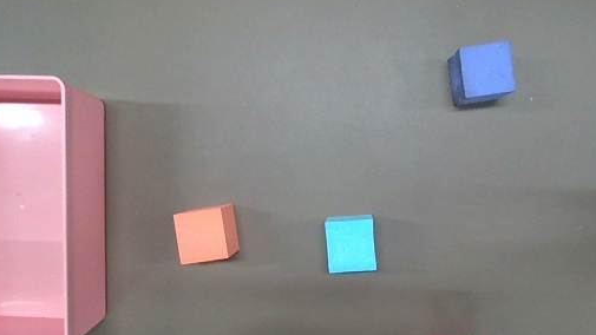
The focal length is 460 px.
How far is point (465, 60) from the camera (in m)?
0.526
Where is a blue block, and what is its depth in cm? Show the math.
Position in the image: (349, 234)
Edge pixels: (348, 217), (352, 272)
Span in the image = √((352 - 348)² + (272 - 217)²) = 55 px
Real span ≈ 6.6 cm
Depth = focal length × real span / span in the image = 460 × 6.6 / 55 = 55.2 cm
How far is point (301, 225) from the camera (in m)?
0.607
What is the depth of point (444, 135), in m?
0.590
